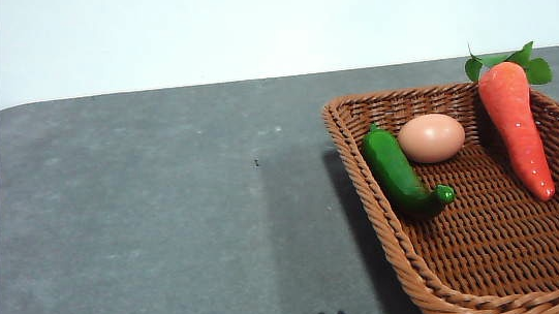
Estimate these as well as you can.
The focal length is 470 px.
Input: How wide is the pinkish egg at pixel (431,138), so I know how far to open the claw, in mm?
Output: 60
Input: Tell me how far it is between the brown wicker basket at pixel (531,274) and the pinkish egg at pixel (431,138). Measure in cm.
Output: 15.2
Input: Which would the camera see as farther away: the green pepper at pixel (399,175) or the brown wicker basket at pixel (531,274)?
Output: green pepper
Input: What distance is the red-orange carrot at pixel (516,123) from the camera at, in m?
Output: 0.388
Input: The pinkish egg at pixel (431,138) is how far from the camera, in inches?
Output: 15.9
